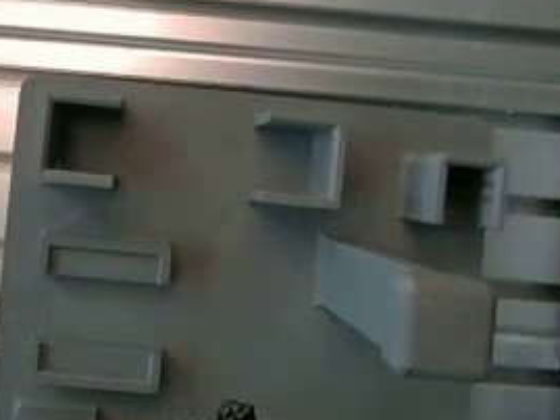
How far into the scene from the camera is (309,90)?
387mm

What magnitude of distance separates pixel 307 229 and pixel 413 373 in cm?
14.1

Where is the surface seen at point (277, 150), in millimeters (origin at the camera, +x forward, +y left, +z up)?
(379, 2, 27)

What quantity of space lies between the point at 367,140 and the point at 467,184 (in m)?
0.047

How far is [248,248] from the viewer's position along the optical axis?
0.379 metres

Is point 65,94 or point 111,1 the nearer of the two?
point 65,94

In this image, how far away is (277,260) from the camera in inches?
15.05

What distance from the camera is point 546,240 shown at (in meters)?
0.410

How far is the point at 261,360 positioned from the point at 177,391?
4.0 cm

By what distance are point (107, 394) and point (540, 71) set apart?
251 mm

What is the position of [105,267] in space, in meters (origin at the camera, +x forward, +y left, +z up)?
(0.360, 0.077, -0.025)

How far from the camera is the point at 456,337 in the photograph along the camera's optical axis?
0.825 ft

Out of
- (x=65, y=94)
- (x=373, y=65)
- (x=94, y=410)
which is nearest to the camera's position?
(x=65, y=94)

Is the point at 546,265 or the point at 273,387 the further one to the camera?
the point at 546,265

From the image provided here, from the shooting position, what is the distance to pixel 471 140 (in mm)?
397

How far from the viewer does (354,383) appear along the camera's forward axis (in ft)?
1.287

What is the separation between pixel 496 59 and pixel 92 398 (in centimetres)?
24.4

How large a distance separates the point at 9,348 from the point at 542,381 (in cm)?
24.8

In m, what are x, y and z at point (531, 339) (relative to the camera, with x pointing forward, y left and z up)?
(0.412, -0.115, -0.059)

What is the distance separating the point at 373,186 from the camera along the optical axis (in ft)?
1.277

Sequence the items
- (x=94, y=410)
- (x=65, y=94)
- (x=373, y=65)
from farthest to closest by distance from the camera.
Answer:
1. (x=373, y=65)
2. (x=94, y=410)
3. (x=65, y=94)

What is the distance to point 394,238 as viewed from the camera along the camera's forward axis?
0.393 meters

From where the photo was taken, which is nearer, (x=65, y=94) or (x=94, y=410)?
(x=65, y=94)
